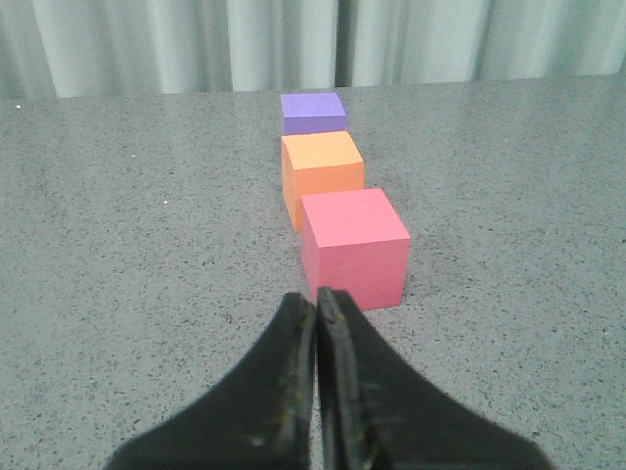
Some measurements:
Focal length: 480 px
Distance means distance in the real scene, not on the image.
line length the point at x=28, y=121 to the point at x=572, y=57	79 centimeters
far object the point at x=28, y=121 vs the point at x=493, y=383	The point at x=28, y=121
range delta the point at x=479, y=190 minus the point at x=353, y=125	-12 centimeters
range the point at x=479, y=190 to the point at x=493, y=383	22 centimeters
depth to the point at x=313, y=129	47 centimeters
